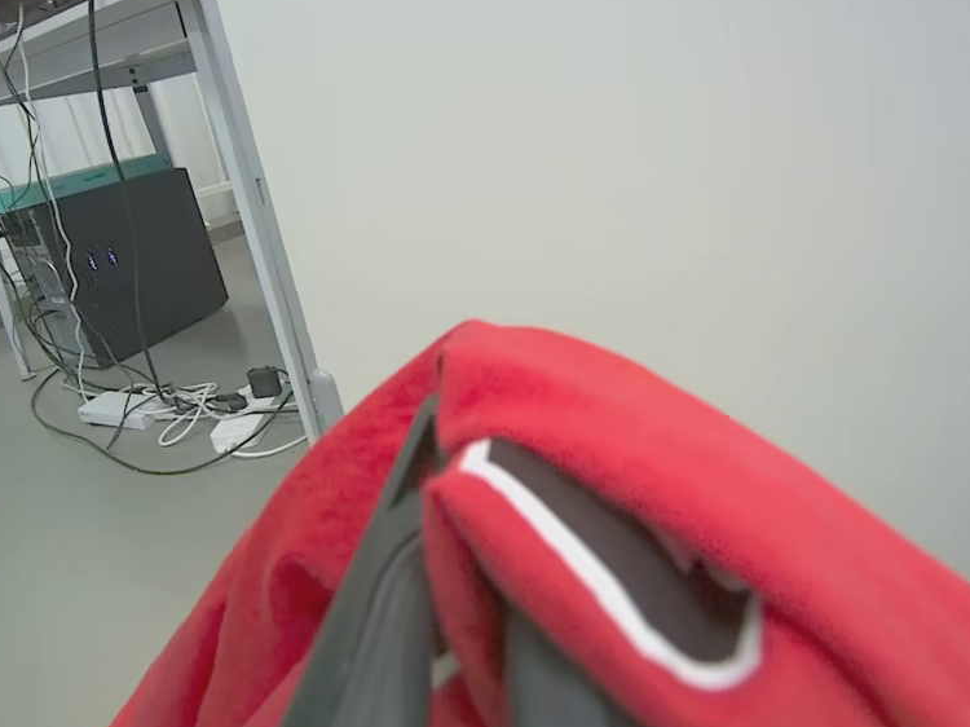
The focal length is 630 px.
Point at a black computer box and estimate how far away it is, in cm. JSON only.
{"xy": [185, 295], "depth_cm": 208.7}
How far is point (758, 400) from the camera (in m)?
0.622
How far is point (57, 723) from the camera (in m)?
0.727
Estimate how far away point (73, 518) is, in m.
1.121
